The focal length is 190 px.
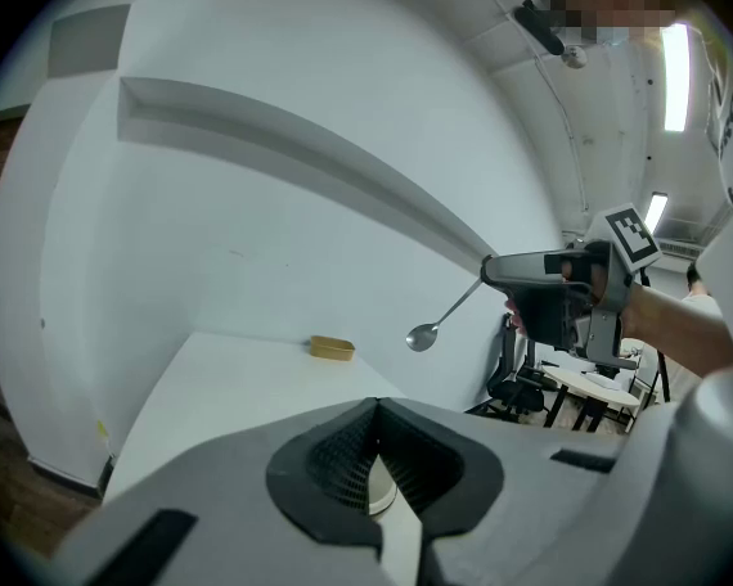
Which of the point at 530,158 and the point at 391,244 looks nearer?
the point at 391,244

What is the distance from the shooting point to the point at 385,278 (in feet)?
3.07

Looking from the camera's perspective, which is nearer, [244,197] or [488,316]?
[244,197]

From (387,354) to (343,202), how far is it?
0.77m

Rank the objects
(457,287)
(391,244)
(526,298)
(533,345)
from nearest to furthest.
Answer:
(526,298), (391,244), (457,287), (533,345)

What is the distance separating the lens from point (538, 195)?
5.929 ft

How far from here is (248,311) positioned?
0.64 metres

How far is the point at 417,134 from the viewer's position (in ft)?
2.55

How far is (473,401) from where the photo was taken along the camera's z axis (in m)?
1.73

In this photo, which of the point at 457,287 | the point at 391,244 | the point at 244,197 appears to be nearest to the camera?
the point at 244,197

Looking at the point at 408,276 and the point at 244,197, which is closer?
the point at 244,197

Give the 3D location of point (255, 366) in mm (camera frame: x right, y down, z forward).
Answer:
(-316, 204, 483)

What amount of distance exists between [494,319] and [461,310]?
2.252 ft

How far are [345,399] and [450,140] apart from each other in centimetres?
136.4

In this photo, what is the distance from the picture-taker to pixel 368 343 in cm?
92.7

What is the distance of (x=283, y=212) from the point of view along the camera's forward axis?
0.67m

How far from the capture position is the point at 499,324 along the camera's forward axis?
177.8cm

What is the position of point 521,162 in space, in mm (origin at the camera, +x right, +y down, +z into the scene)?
(1625, -1435, 1517)

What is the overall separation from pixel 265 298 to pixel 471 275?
4.465 ft

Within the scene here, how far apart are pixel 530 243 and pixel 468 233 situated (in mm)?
1281

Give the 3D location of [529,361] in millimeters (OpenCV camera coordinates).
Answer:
(2386, 982, 2208)

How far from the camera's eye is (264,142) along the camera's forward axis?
0.58 meters

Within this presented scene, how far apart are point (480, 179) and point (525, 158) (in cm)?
138.2
